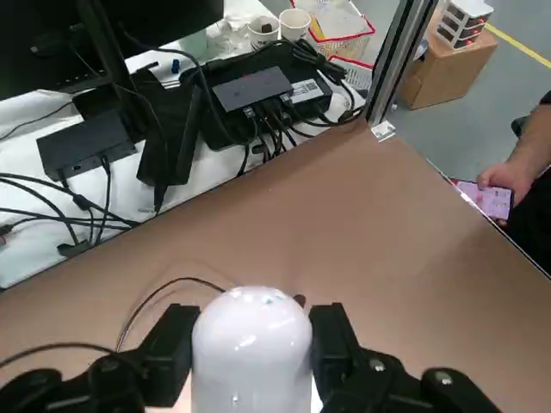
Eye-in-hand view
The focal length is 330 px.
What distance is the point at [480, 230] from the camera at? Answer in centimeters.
56.0 centimeters
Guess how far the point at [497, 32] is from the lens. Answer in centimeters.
233.8 centimeters
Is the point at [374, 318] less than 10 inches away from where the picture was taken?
No
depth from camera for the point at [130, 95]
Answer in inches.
22.6 inches
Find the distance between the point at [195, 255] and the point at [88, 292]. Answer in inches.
6.4 inches
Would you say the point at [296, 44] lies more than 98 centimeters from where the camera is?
No
